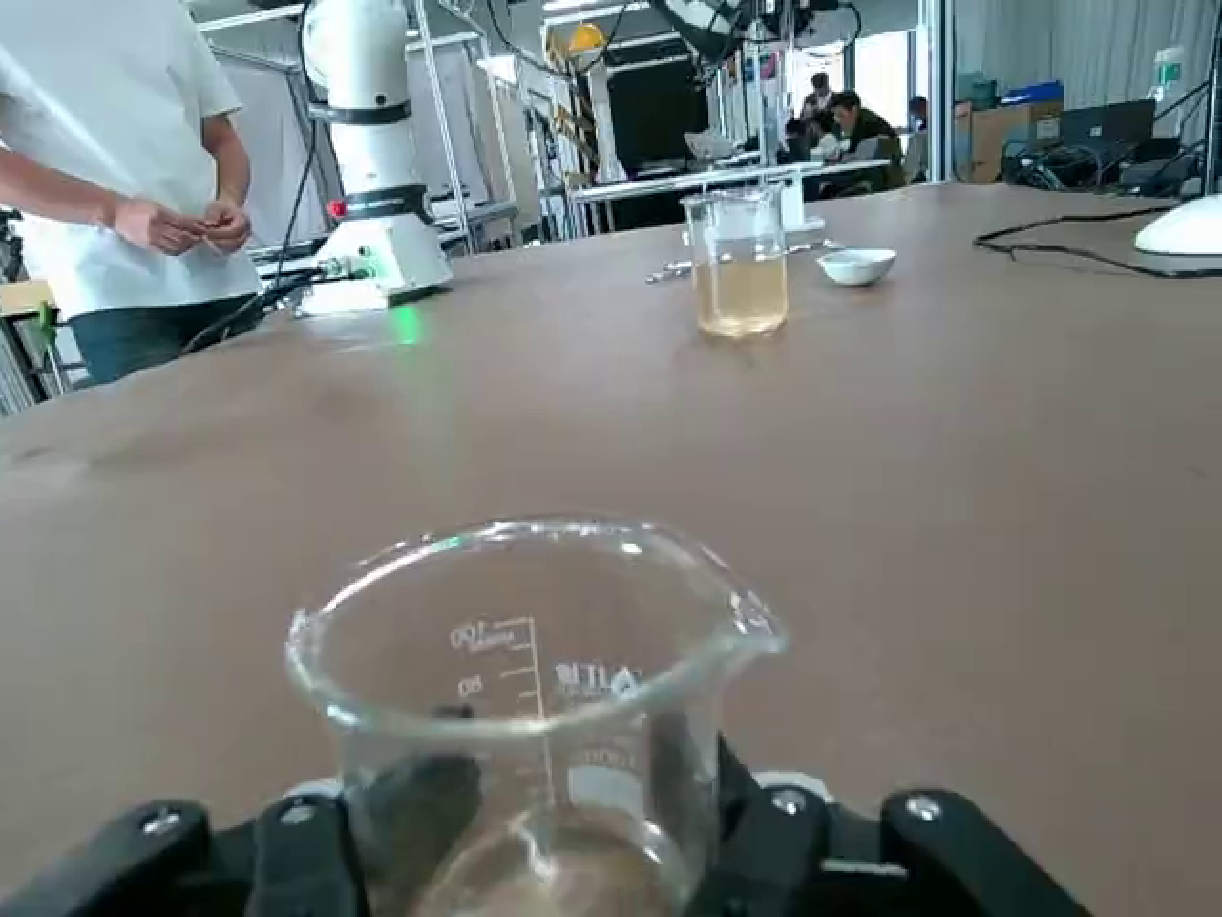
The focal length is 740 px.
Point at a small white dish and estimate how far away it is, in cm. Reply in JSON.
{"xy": [854, 266], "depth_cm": 64.2}
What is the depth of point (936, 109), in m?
1.52
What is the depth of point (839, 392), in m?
0.40
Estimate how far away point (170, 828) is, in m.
0.10
